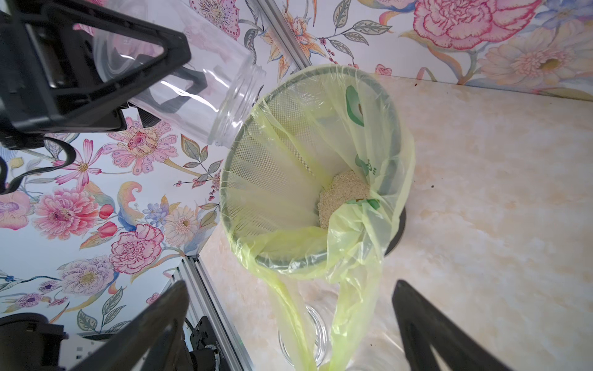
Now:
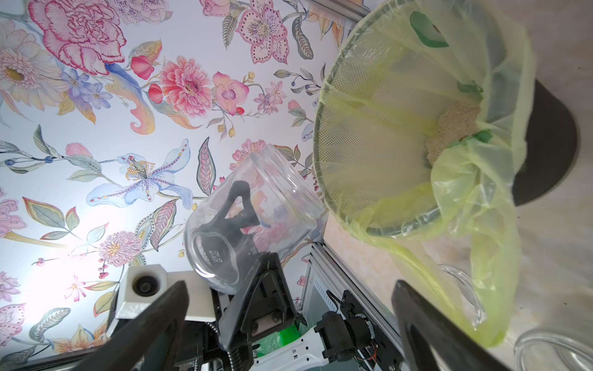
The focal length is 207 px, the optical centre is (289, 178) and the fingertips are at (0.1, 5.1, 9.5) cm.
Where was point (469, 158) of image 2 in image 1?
[361, 218]
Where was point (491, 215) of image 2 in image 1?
[360, 270]
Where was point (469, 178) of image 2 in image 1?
[355, 234]
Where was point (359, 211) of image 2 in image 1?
[252, 235]
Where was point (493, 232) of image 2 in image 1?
[358, 285]
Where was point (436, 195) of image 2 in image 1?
[328, 241]
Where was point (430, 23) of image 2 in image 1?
[358, 101]
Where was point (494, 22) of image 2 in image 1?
[399, 124]
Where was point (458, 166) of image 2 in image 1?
[351, 222]
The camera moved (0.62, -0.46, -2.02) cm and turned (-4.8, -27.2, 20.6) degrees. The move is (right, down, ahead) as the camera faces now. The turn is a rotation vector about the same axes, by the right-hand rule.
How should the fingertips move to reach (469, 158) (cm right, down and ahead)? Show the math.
Match in image 1: (361, 218)
Lens distortion: small
Corrected for the turn = (361, 218) rotated by (4.8, 27.2, -20.6) degrees = (514, 152)
Parallax in x = 514 − 469 = 45 px
Pixels from centre = 514 − 289 = 225 px
Depth = (focal length × move right − pixels from centre × move ahead) / parallax = (207 × 0.62 − 225 × (-2.02)) / 45 = (128.34 − (-454.5)) / 45 = 582.84 / 45 = 13.0 cm
Right of the camera = (x − centre x) × depth / focal length = (469 − 289) × 13.0 / 207 = 11.3 cm
Down from the camera = (y − centre y) × depth / focal length = (158 − 178) × 13.0 / 207 = -1.3 cm
Offset = (right, down, depth) − fingertips = (11.3, -1.3, 13.0) − (0.1, 5.1, 9.5) = (11.2, -6.4, 3.5) cm
Would closing now pinch that exact spot? no
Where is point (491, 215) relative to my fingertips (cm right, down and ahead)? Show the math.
Match in image 1: (360, 270)
Lens distortion: small
Corrected for the turn = (360, 270) rotated by (4.8, 27.2, -20.6) degrees = (538, 219)
Parallax in x = 538 − 491 = 47 px
Pixels from centre = 538 − 289 = 249 px
Depth = (focal length × move right − pixels from centre × move ahead) / parallax = (207 × 0.62 − 249 × (-2.02)) / 47 = (128.34 − (-502.98)) / 47 = 631.32 / 47 = 13.4 cm
Right of the camera = (x − centre x) × depth / focal length = (491 − 289) × 13.4 / 207 = 13.1 cm
Down from the camera = (y − centre y) × depth / focal length = (215 − 178) × 13.4 / 207 = 2.4 cm
Offset = (right, down, depth) − fingertips = (13.1, 2.4, 13.4) − (0.1, 5.1, 9.5) = (13.0, -2.7, 3.9) cm
Would closing now pinch that exact spot? no
